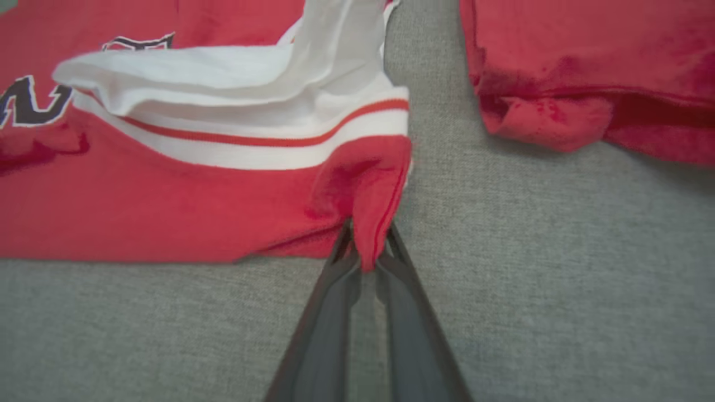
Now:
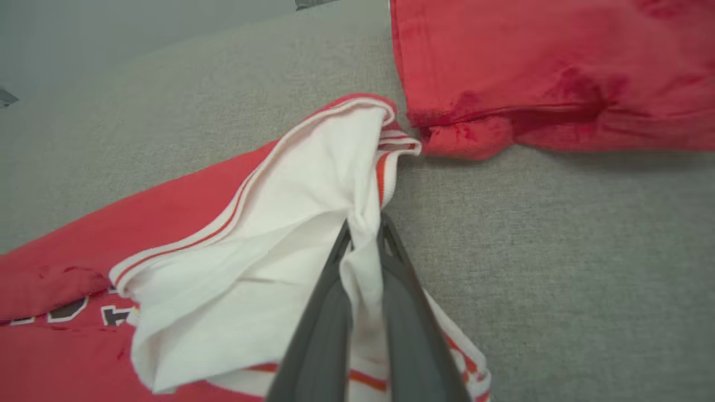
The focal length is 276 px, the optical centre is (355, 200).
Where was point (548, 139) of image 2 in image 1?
[650, 141]
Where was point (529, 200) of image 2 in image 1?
[614, 214]
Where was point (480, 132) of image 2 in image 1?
[573, 115]
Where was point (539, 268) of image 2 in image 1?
[619, 305]
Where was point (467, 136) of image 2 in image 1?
[554, 117]
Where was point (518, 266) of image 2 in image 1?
[593, 299]
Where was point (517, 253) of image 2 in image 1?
[594, 281]
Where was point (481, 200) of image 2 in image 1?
[553, 204]
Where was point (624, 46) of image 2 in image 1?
out of view
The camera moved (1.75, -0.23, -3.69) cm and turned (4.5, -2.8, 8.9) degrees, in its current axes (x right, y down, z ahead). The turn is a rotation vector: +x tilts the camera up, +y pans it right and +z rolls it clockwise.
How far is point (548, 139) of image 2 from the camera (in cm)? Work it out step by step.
Match in image 1: (650, 141)
Lens distortion: too large to triangulate
Estimated depth ≈ 13.0 cm
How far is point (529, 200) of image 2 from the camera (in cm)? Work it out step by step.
Match in image 1: (614, 214)
Lens distortion: too large to triangulate
Estimated depth ≈ 13.0 cm
